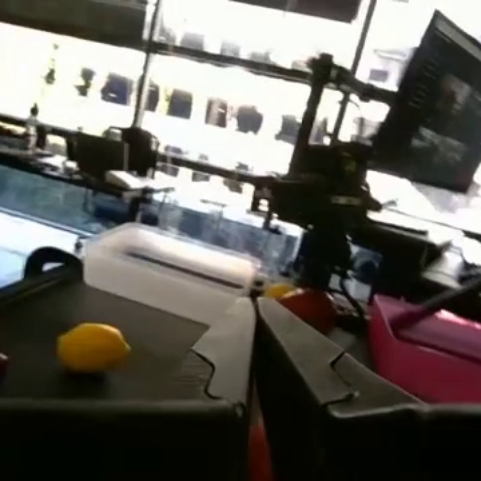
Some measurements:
need width of the yellow fruit at pixel [94, 349] Answer: 4.6 cm
length the yellow fruit at pixel [94, 349] please Answer: 7.1 cm
What is the distance between the camera and the yellow fruit at pixel [94, 349]? Answer: 42.1 cm
